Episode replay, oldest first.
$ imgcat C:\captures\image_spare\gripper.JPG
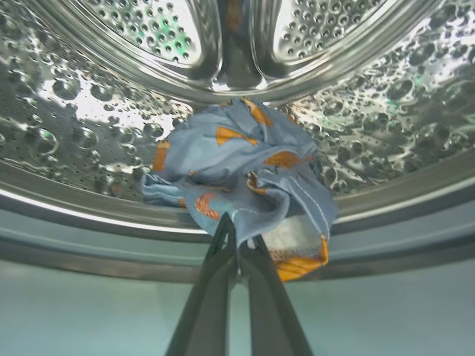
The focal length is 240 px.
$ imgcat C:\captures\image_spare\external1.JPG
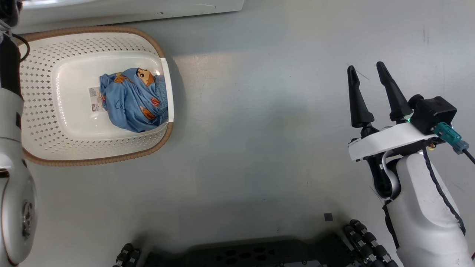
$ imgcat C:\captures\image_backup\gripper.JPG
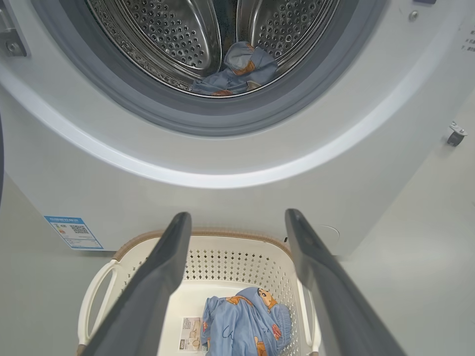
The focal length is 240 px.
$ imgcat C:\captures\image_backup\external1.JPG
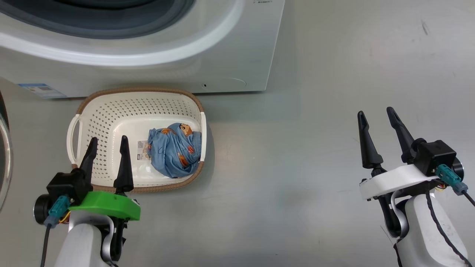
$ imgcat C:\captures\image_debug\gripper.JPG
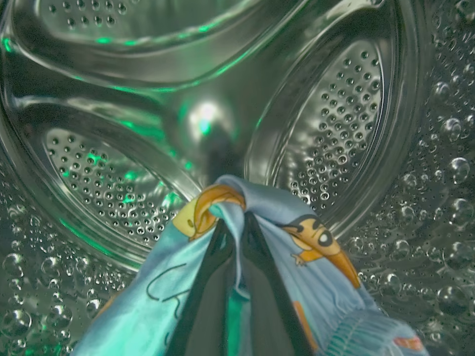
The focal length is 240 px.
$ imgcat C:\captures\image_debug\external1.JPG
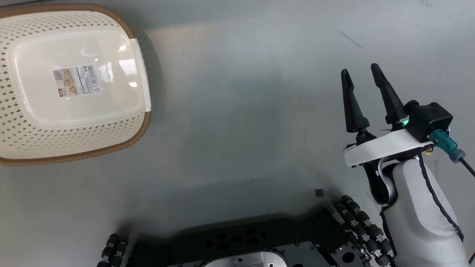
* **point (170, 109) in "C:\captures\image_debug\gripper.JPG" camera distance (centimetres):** 27.6
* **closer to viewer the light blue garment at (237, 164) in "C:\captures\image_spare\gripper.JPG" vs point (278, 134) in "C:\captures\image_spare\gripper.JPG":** light blue garment at (237, 164) in "C:\captures\image_spare\gripper.JPG"
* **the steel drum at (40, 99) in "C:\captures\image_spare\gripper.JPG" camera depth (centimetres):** 24.2
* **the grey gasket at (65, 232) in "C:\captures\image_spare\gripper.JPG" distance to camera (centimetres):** 12.8
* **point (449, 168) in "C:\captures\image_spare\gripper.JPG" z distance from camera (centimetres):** 12.0
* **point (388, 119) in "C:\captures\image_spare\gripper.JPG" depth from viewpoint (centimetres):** 25.1
